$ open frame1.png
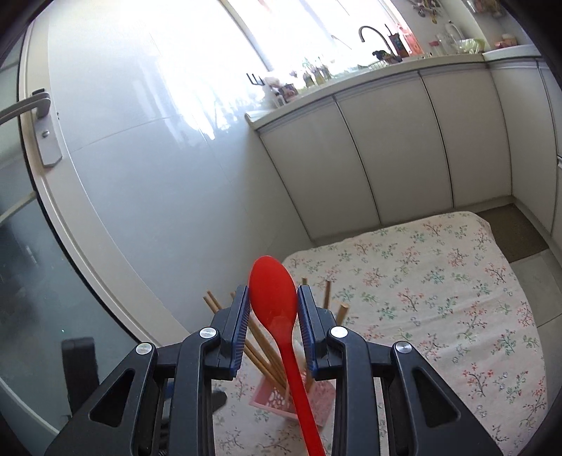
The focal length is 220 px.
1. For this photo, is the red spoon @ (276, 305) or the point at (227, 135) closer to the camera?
the red spoon @ (276, 305)
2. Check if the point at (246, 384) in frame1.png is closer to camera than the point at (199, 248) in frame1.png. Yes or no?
yes
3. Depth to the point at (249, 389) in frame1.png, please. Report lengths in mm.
approximately 331 mm
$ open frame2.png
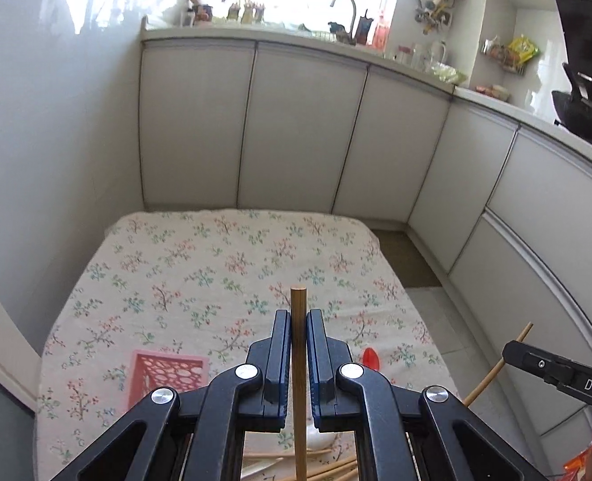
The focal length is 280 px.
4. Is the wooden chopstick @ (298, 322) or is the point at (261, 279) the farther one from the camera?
the point at (261, 279)
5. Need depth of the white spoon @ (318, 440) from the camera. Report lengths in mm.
approximately 266 mm
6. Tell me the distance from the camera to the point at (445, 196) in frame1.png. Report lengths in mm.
approximately 767 mm
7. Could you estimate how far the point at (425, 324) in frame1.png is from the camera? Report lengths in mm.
approximately 282 mm
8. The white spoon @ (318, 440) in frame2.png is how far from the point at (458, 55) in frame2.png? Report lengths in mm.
approximately 1795 mm
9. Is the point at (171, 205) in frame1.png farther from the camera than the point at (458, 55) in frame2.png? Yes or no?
no
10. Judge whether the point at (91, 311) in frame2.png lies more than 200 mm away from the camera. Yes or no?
yes
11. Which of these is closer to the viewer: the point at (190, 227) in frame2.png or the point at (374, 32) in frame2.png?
the point at (190, 227) in frame2.png
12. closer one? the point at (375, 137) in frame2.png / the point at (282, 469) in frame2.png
the point at (282, 469) in frame2.png
